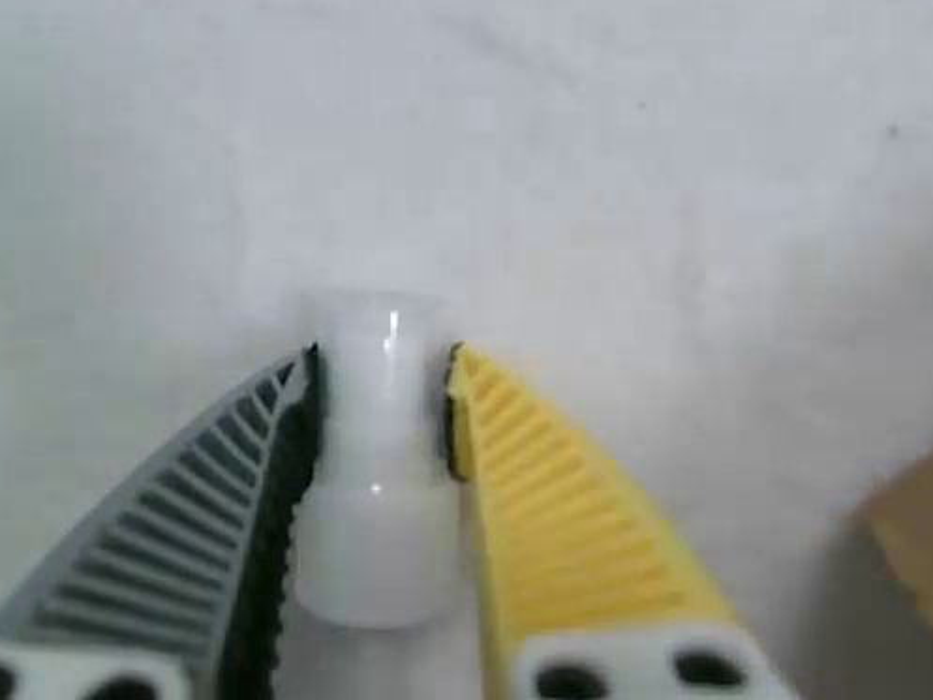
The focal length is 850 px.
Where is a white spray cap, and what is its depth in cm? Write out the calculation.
Location: (372, 503)
Opposite edges: (377, 291), (377, 629)
Size in pixels = 629 − 291 = 338 px
Real size ≈ 4.7 cm
Depth = focal length × real size ÷ size in pixels = 850 × 4.7 ÷ 338 = 11.8 cm
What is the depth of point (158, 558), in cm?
9.0
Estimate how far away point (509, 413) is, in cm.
11.5
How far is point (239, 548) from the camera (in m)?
0.094
